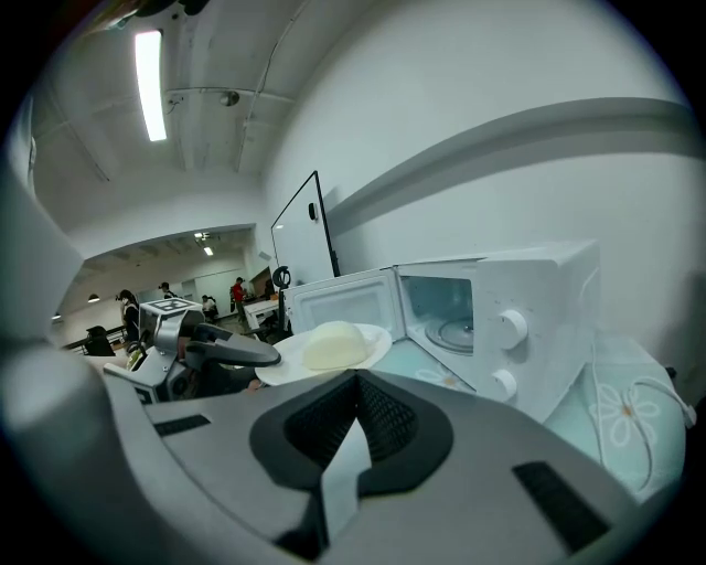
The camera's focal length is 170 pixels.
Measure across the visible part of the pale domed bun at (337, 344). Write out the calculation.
True size: about 7.1 cm
Opposite edges: (304, 348), (364, 341)
Size in pixels = sqrt((364 - 304)^2 + (348 - 341)^2) = 60 px
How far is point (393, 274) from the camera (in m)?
0.508
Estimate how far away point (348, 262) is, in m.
1.431
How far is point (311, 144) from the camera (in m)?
1.222
